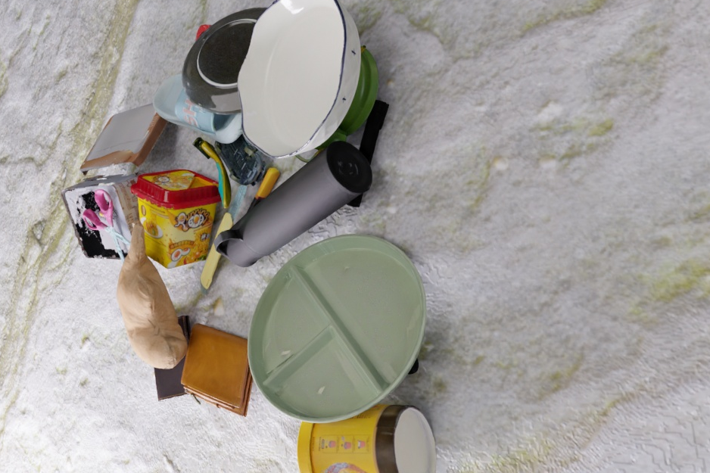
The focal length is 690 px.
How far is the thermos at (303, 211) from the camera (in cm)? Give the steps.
Edges: (229, 260), (364, 154)
True span parallel to the image plane ≈ 21.5 cm
Span in pixels = √((364 − 229)² + (260 − 154)²) = 172 px
Depth = focal length × true span ÷ span in pixels = 690 × 21.5 ÷ 172 = 86.2 cm
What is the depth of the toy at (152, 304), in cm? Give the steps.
Edges: (132, 227), (183, 359)
True span parallel to the image plane ≈ 20.9 cm
Span in pixels = √((183 − 132)² + (359 − 227)²) = 142 px
Depth = focal length × true span ÷ span in pixels = 690 × 20.9 ÷ 142 = 101.6 cm
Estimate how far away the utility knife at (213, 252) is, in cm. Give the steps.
Edges: (242, 185), (201, 287)
True span parallel to the image plane ≈ 15.9 cm
Span in pixels = √((242 − 201)² + (287 − 185)²) = 110 px
Depth = focal length × true span ÷ span in pixels = 690 × 15.9 ÷ 110 = 99.7 cm
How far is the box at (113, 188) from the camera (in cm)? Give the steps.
Edges: (139, 106), (93, 258)
True span parallel to the image plane ≈ 26.3 cm
Span in pixels = √((139 − 93)² + (258 − 106)²) = 159 px
Depth = focal length × true span ÷ span in pixels = 690 × 26.3 ÷ 159 = 114.1 cm
